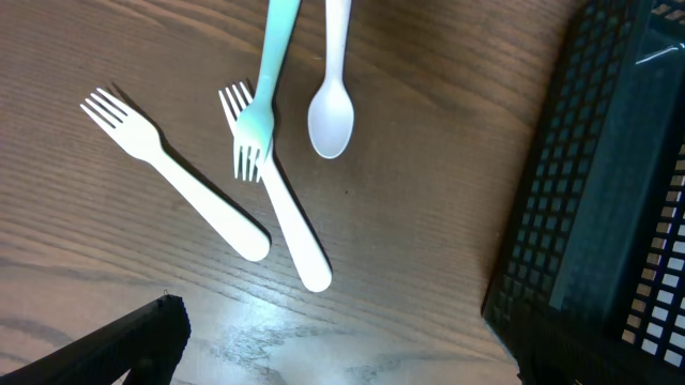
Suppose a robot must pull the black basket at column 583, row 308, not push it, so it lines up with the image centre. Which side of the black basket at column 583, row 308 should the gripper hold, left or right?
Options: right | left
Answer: left
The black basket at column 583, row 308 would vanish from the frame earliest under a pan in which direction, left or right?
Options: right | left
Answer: left
